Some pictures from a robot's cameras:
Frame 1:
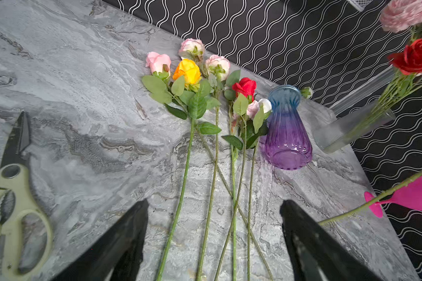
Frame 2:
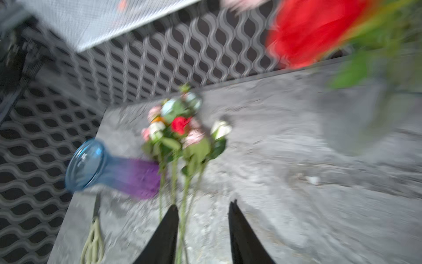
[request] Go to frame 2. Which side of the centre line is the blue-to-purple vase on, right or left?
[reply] left
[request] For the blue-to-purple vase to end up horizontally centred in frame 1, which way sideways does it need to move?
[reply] left
